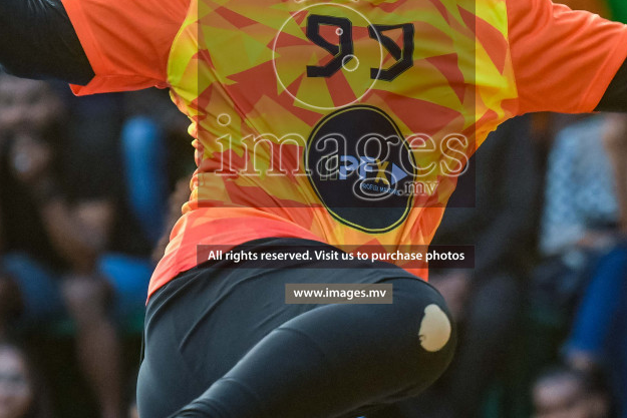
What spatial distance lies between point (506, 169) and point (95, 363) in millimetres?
2183

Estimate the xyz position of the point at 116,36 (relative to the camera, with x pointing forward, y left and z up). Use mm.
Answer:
(7649, 441, 387)

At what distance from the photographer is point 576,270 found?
1628cm

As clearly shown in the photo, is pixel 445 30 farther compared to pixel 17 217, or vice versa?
pixel 17 217

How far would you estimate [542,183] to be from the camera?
54.8ft

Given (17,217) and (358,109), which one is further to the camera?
(17,217)

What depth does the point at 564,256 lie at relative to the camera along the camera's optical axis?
16.5 m

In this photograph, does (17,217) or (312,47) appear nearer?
(312,47)

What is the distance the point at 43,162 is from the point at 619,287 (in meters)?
2.89

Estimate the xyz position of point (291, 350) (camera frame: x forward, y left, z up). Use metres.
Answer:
(6.71, 0.04, -0.28)

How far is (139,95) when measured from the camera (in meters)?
17.0

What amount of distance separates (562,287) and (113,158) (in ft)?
7.54

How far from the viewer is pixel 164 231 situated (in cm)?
1671

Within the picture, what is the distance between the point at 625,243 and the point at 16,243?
3.02 m

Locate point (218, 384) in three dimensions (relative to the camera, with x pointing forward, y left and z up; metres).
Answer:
(6.71, 0.19, -0.34)

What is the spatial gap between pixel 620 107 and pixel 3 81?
30.3 ft

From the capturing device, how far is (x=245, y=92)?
755 cm

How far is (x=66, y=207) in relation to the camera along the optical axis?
16.6 m

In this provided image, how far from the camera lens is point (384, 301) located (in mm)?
6923

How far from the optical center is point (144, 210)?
16.9 m

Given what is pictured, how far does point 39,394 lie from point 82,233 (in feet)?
2.95
